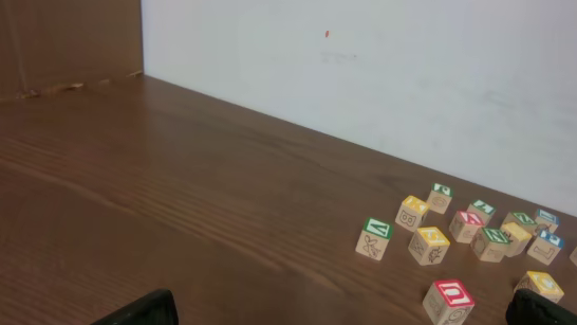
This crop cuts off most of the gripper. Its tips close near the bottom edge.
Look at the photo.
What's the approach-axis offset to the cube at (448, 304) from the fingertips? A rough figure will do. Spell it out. six inches
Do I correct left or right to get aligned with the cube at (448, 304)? right
